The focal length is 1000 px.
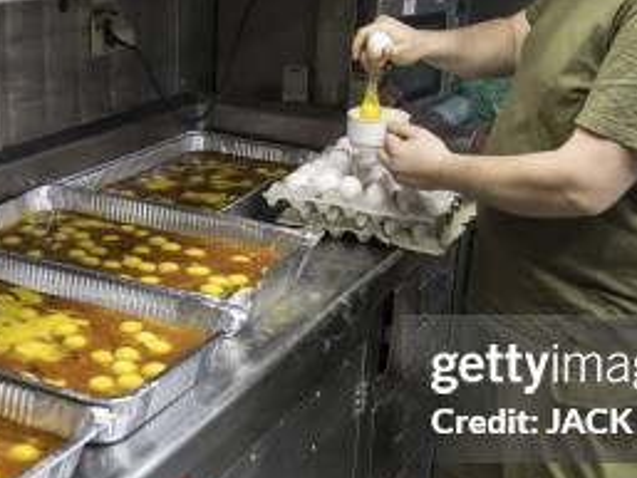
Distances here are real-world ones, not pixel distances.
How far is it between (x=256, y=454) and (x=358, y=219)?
0.61m

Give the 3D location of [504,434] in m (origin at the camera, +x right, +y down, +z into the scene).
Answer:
(0.37, 0.39, 2.03)

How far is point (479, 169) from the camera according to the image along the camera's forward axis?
67.0 inches

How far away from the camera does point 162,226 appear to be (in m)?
2.12

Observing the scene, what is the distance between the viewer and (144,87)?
8.60 ft

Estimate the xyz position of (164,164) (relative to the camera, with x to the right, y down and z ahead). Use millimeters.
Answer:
(-393, -190, 2532)

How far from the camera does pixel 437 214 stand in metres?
2.05

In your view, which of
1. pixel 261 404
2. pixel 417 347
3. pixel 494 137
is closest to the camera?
pixel 261 404

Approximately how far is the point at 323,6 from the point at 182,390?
150 cm

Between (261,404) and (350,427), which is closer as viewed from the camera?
(261,404)

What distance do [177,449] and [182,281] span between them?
570mm

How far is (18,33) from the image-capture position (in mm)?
2115

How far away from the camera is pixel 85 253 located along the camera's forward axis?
195 centimetres

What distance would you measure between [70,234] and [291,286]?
0.49m

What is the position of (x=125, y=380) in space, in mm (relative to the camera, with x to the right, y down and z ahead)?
(-290, 211, 1491)

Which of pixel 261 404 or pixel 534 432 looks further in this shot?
pixel 534 432

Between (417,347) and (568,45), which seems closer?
(568,45)

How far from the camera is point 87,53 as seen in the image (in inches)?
92.9

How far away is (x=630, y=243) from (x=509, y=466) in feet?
1.64

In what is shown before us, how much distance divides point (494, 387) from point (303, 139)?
949 mm

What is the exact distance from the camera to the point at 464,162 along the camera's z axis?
5.68ft

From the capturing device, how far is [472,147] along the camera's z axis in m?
2.79

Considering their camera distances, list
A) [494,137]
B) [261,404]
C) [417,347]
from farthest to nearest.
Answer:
[417,347] → [494,137] → [261,404]
